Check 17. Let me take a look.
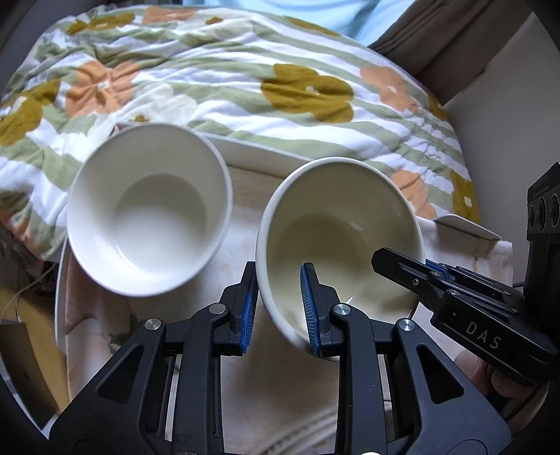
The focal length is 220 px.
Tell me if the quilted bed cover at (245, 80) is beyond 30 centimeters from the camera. Yes
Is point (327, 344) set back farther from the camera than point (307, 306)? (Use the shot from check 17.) No
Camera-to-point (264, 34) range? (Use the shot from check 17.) I'd say 54.2 centimeters.
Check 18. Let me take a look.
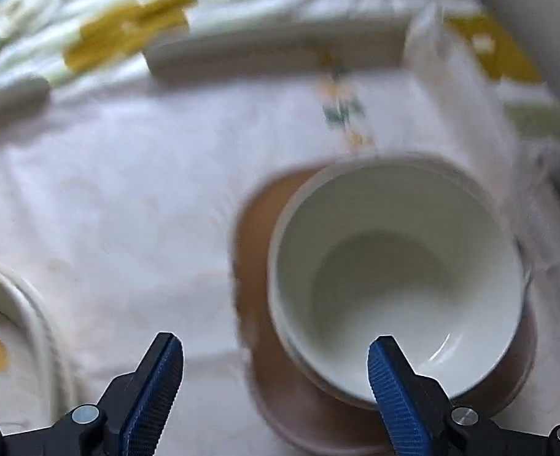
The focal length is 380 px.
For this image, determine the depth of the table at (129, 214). I'd say 26.2 centimeters.
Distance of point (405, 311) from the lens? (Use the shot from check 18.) I'd say 18.0 centimeters.
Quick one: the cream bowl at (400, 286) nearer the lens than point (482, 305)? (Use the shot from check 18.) No
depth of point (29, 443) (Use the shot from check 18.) About 6.1 centimeters from the camera.
